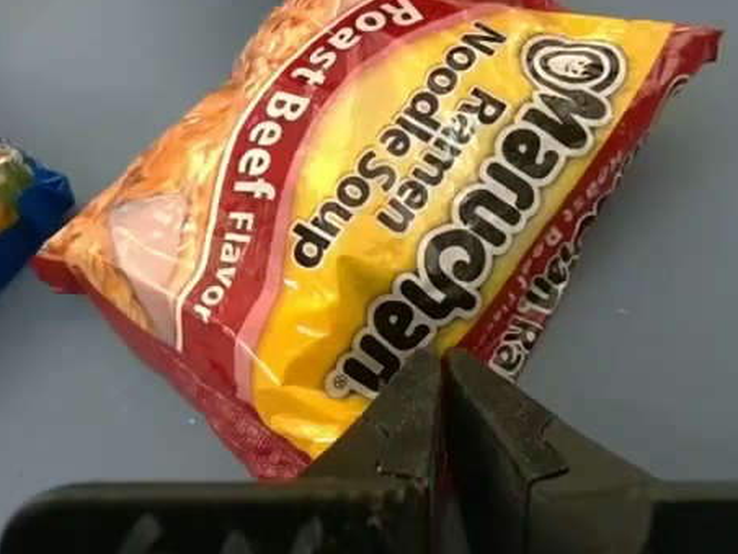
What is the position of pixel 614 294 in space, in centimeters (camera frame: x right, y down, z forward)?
(5.4, 0.4, 11.4)

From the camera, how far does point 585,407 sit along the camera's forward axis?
102 millimetres

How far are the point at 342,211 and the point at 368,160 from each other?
0.038 ft

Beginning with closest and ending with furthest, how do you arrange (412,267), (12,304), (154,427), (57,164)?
(412,267)
(154,427)
(12,304)
(57,164)

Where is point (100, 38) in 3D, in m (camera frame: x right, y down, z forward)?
(-0.112, -0.099, 0.224)

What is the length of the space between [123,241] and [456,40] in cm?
8.2

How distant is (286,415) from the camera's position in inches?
3.75

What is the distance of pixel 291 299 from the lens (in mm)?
98

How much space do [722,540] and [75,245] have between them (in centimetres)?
12.8

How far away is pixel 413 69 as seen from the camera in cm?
10.8

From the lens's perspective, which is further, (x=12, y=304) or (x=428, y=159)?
(x=12, y=304)

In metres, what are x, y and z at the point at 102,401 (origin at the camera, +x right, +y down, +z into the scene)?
(-0.062, 0.029, 0.125)

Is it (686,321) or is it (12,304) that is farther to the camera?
(12,304)

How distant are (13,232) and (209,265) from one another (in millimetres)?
82

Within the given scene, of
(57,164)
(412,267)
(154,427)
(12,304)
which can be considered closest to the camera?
(412,267)

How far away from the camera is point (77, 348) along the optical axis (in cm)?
13.5

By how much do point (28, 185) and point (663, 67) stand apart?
0.525ft

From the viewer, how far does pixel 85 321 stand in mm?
139

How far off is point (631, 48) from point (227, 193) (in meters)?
0.088

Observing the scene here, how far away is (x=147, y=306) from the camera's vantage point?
109 millimetres

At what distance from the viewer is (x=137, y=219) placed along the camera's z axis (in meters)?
0.115

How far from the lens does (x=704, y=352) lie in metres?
0.103

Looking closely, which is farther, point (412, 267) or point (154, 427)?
point (154, 427)
